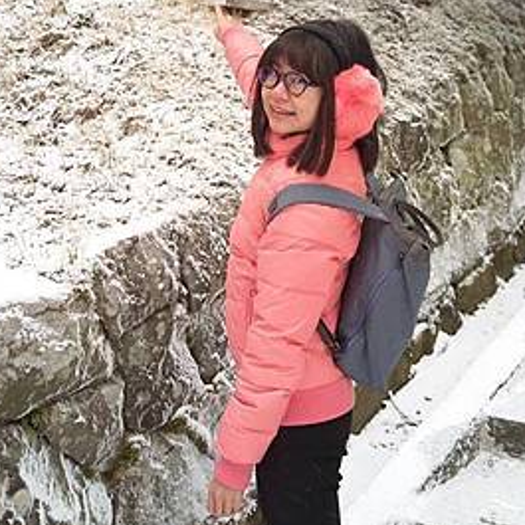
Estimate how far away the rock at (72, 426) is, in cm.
239.3
